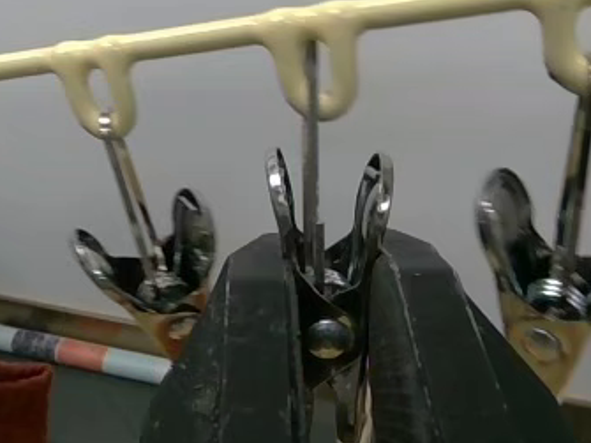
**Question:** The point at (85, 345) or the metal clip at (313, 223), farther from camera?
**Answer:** point at (85, 345)

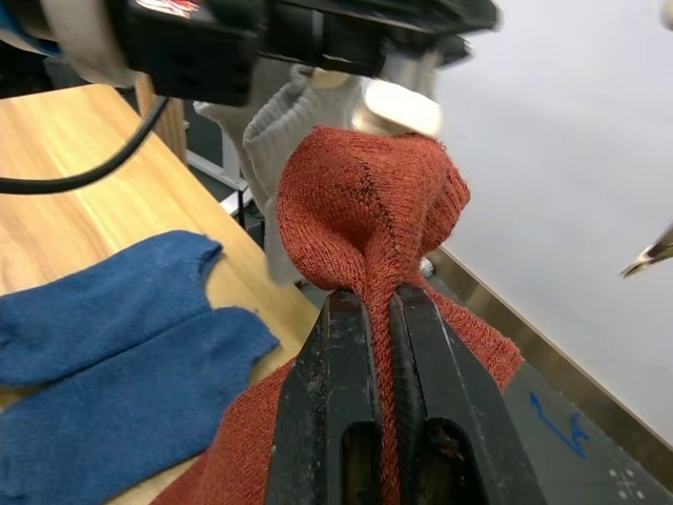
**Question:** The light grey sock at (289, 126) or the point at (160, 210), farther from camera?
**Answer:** point at (160, 210)

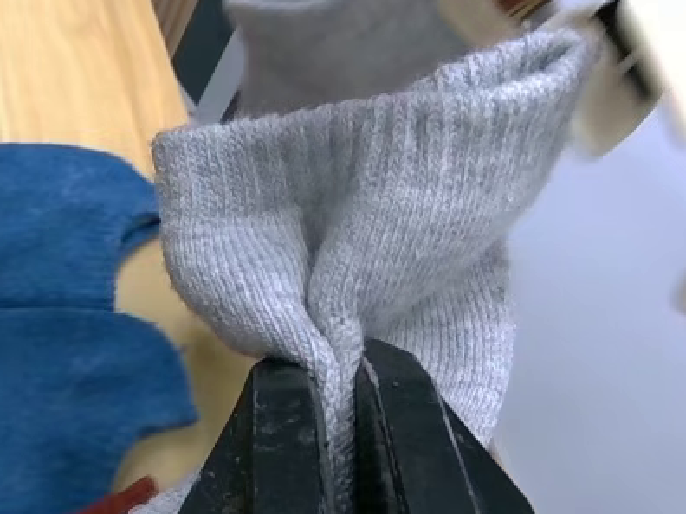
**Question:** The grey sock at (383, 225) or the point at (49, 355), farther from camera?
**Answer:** point at (49, 355)

